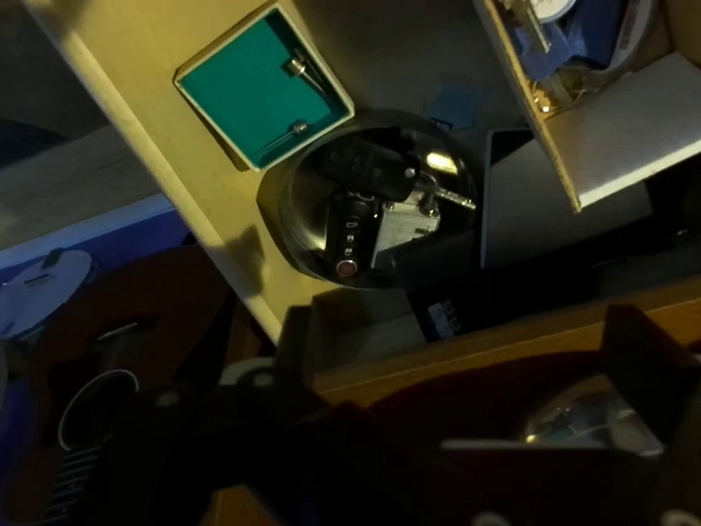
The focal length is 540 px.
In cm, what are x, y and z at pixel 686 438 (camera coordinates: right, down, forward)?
(5.5, 2.9, 8.7)

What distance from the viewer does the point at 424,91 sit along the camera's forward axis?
1.028ft

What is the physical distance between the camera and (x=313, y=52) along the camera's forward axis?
284mm

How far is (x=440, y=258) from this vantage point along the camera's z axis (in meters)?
0.349

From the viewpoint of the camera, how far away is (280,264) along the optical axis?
0.365 m

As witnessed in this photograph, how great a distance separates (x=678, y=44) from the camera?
274mm

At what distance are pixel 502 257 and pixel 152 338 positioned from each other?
20.69 inches

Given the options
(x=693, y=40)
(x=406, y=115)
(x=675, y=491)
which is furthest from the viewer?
(x=406, y=115)

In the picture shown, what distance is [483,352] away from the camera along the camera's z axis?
278mm

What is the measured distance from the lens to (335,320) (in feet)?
1.383

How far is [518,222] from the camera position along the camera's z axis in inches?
13.32

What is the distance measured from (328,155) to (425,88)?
68 millimetres

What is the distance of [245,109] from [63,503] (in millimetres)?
531

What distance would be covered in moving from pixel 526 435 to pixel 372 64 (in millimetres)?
217

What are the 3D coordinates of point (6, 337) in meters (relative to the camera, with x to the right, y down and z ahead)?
(-0.573, 0.124, 0.900)

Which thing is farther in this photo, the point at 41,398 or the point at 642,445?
the point at 41,398

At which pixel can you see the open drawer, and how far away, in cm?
(135, 96), 25.4 cm

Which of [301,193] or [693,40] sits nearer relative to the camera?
[693,40]
